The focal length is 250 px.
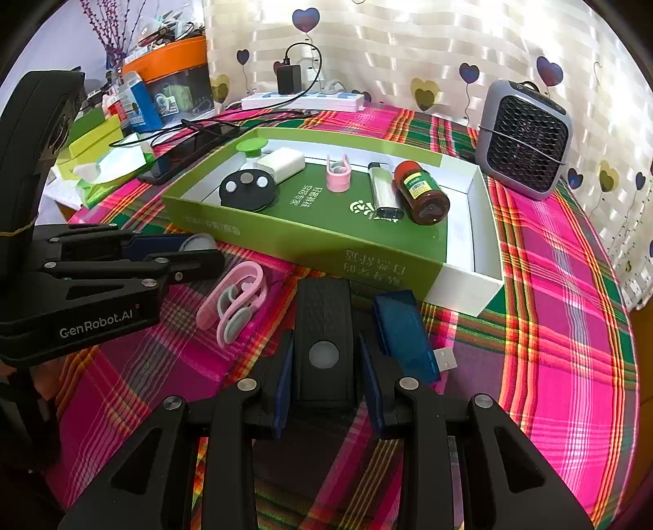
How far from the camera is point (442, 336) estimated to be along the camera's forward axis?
126 mm

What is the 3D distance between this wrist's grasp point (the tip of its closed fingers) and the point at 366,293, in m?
0.04

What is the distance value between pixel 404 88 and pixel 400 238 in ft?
1.42

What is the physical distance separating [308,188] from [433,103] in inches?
15.90

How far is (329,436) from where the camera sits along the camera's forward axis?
0.10m

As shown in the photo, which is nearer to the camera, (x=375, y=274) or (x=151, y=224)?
(x=375, y=274)

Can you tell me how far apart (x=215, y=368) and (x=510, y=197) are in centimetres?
31.0

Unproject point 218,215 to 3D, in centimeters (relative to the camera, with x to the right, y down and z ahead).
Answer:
(-6.9, -3.7, 15.0)

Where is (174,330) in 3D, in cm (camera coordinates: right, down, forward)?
(-9.1, 3.4, 13.0)

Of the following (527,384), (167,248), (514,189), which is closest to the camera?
(527,384)

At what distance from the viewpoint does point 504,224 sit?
0.620 feet

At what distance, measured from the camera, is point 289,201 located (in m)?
0.20

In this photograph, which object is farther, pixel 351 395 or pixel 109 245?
pixel 109 245

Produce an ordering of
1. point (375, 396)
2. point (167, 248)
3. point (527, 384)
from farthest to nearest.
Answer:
point (167, 248) > point (527, 384) > point (375, 396)

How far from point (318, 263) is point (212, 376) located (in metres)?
0.09

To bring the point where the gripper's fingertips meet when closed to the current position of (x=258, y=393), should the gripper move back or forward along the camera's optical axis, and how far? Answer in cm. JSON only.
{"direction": "back", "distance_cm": 5.7}

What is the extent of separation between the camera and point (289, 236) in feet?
0.46

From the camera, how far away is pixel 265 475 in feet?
0.28

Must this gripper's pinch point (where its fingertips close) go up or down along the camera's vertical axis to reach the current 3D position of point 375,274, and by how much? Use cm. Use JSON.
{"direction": "up", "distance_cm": 3.6}

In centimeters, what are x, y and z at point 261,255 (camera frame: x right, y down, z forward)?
(-4.2, -1.2, 16.5)

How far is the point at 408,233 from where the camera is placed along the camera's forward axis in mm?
176

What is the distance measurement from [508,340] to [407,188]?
129 mm

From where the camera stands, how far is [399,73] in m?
0.37

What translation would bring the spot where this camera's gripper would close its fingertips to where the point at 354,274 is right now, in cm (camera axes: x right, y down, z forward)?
(1.6, -3.6, 1.5)

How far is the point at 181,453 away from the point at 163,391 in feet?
0.25

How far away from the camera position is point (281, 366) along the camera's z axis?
0.09m

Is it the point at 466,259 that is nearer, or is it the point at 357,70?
the point at 466,259
